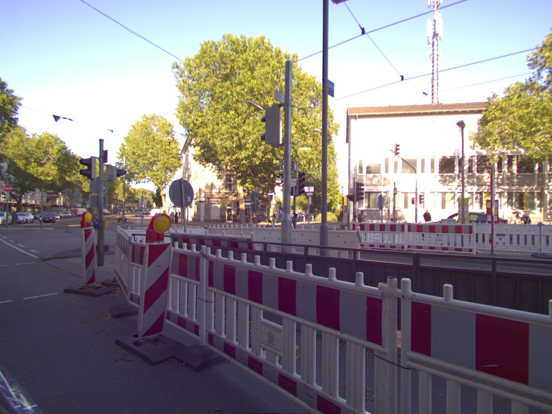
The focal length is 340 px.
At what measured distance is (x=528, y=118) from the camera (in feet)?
85.7

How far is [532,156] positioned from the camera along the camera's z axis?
2827cm

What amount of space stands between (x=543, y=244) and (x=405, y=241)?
14.2 ft

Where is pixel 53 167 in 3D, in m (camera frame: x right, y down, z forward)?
(-44.07, -7.54, 68.12)

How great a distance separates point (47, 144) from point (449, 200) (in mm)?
68852

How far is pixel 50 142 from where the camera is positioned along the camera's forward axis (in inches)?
2556

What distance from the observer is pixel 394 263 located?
10428 millimetres

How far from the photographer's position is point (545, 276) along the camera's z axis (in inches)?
330

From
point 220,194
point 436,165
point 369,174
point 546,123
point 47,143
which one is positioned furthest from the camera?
point 47,143

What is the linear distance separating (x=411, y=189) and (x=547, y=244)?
26.7 meters

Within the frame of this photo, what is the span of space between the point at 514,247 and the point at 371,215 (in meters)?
26.4

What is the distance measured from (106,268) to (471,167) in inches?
1577

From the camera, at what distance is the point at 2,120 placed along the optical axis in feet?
116

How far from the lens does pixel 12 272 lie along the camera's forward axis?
8.40 meters

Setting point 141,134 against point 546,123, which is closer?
point 546,123

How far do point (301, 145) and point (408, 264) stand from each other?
121 ft

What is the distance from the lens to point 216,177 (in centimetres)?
5365

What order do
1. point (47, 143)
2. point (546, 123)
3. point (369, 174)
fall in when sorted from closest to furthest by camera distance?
point (546, 123) → point (369, 174) → point (47, 143)

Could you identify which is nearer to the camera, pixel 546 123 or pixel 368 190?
pixel 546 123

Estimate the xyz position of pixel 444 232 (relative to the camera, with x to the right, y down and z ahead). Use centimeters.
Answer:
(551, 80, 1127)

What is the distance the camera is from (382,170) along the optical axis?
124 ft

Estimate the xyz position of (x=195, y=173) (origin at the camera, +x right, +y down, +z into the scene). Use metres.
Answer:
(-13.98, -5.68, 59.36)

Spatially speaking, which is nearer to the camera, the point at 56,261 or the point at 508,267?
the point at 508,267
